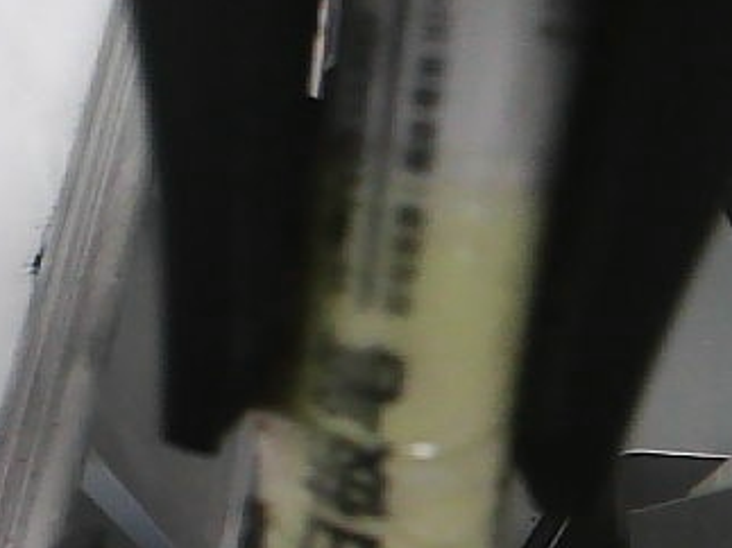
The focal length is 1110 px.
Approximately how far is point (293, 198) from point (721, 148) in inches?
1.01

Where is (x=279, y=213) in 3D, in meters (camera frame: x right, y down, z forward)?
(-0.006, -0.004, 0.071)

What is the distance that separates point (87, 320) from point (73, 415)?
0.070ft

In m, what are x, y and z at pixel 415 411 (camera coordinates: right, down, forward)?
(0.003, 0.009, 0.074)

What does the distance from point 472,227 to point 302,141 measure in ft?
0.039

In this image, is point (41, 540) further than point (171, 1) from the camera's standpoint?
Yes

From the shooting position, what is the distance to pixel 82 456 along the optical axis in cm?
22.9

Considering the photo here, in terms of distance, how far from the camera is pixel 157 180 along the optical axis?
7.3 cm

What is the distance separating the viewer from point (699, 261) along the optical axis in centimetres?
7.2

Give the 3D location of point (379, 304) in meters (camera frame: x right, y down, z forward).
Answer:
(0.001, 0.002, 0.071)

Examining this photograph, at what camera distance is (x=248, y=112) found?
0.224 feet

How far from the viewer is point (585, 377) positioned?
75 mm

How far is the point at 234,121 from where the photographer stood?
0.225 ft

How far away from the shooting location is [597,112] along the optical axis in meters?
0.068

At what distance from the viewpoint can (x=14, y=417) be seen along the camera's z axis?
0.223 m

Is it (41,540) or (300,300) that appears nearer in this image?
(300,300)

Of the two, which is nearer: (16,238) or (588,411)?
(588,411)

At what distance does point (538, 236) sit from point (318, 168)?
0.014 m

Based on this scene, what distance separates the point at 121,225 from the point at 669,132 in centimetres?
19.5

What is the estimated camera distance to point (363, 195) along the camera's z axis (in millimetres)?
69

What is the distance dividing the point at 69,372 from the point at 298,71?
0.579 feet
